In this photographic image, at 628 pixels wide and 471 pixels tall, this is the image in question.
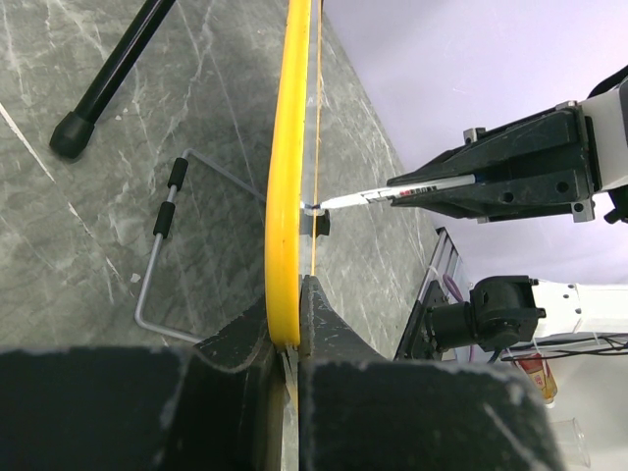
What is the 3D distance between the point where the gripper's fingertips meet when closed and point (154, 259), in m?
0.16

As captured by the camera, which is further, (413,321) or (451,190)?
(413,321)

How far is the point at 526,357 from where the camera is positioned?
808mm

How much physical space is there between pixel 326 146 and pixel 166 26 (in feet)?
0.79

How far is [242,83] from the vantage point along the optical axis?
41.7cm

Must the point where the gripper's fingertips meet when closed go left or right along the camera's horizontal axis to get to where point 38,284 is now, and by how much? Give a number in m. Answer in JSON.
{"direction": "left", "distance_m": 0.144}

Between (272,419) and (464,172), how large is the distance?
0.822ft

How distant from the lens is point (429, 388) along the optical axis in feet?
0.11

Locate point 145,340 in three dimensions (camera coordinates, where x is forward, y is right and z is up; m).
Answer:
(0.244, -0.107, -0.066)

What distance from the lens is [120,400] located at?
32 mm

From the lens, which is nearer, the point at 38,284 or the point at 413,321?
the point at 38,284

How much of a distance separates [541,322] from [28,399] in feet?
1.74

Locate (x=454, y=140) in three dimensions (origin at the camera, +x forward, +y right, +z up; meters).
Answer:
(0.726, 0.270, 0.184)

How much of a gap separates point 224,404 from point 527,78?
75.6cm

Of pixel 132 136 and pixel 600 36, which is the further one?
pixel 600 36

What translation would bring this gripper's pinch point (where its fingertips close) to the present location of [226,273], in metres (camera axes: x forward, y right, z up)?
(0.165, -0.065, -0.011)

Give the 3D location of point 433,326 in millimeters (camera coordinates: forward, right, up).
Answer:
(557, 175, -128)

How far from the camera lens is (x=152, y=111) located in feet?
1.01

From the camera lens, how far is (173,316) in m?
0.27

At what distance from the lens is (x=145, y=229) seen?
270 millimetres

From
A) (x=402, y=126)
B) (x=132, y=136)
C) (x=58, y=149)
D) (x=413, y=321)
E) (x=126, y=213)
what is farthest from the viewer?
(x=402, y=126)

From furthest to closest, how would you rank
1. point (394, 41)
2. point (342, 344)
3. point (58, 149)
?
1. point (394, 41)
2. point (58, 149)
3. point (342, 344)

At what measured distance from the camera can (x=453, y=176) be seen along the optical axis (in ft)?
0.93

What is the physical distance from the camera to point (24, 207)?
215 mm

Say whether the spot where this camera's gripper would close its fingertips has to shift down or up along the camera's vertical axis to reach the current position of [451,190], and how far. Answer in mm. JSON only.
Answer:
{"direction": "up", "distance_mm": 51}

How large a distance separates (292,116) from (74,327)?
0.20m

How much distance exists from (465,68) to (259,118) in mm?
443
